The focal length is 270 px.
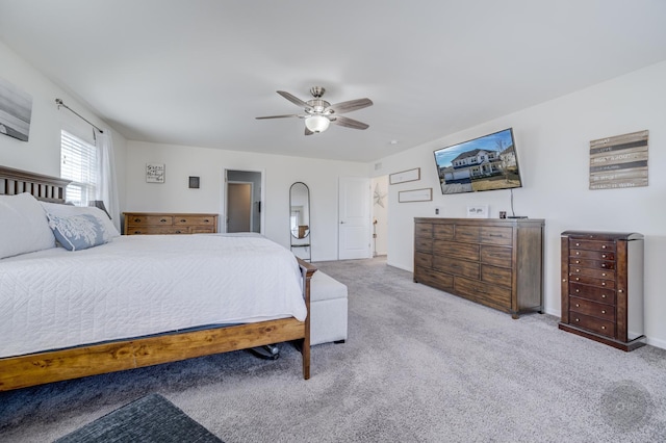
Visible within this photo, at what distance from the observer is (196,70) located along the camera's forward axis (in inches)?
98.8

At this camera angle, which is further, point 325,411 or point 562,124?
point 562,124

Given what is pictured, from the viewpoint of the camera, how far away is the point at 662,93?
7.68 feet

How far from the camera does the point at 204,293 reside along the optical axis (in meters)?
1.59

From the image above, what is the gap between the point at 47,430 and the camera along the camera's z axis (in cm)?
137

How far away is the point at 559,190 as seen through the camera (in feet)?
10.1

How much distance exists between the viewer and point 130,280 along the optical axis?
146cm

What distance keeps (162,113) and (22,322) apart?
10.1ft

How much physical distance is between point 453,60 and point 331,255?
4834 mm

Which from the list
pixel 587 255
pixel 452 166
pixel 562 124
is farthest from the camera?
pixel 452 166

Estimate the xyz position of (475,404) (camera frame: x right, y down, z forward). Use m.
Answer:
(0.83, 1.06, 1.59)

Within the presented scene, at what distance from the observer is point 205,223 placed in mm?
4844

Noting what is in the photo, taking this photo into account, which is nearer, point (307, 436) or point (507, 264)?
point (307, 436)

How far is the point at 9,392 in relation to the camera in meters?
1.66

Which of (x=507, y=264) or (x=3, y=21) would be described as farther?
(x=507, y=264)

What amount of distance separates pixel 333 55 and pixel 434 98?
4.56ft

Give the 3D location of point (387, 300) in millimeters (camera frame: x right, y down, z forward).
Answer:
(705, 1014, 3535)

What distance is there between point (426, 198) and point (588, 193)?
2.36 m

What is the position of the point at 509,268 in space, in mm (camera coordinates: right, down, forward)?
(1948, 523, 3025)

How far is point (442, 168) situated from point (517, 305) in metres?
2.17

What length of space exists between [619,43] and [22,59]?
4.87 m

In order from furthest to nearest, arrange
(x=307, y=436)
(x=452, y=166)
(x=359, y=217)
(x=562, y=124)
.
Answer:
(x=359, y=217), (x=452, y=166), (x=562, y=124), (x=307, y=436)

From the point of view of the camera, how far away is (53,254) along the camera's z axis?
1.67 meters
